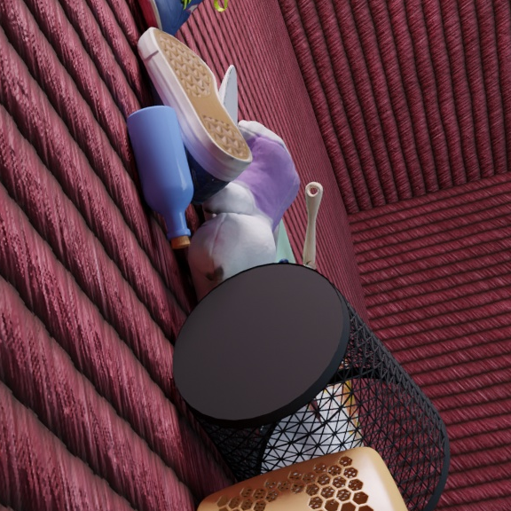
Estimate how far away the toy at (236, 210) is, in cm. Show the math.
Edge pixels: (256, 121), (198, 299)
Physical size ≈ 20.0 cm
Size in pixels = √((256 - 198)² + (299 - 121)²) = 187 px
Focal length ≈ 810 px
Depth = focal length × physical size / size in pixels = 810 × 20.0 / 187 = 86.6 cm
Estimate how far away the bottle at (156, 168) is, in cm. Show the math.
Edge pixels: (148, 107), (182, 248)
Physical size ≈ 13.6 cm
Size in pixels = √((182 - 148)² + (248 - 107)²) = 145 px
Depth = focal length × physical size / size in pixels = 810 × 13.6 / 145 = 76.0 cm
